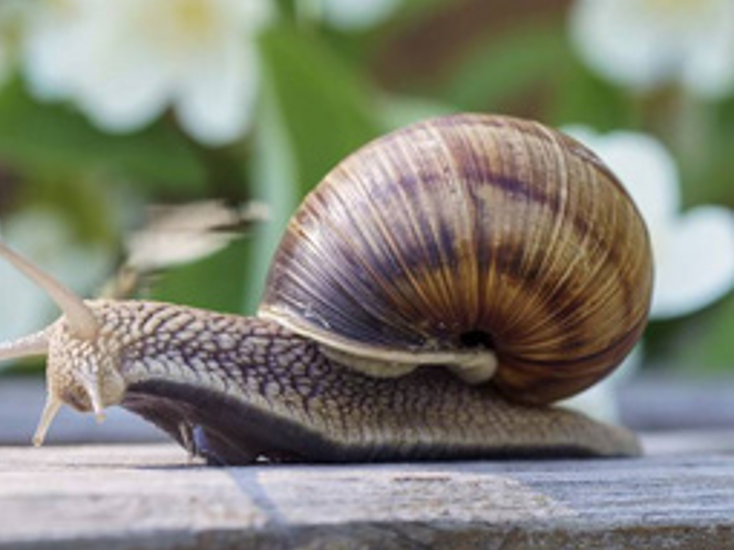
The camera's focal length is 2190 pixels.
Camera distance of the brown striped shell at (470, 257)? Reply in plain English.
It's roughly 22.1 cm from the lens.
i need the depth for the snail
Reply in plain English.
About 22.4 cm.
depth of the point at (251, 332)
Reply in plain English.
About 22.7 cm from the camera.
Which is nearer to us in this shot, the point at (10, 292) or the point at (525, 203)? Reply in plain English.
That would be the point at (525, 203).
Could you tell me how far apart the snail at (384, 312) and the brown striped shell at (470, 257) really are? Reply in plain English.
approx 1.0 cm
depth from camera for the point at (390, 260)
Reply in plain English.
That's 22.1 cm.
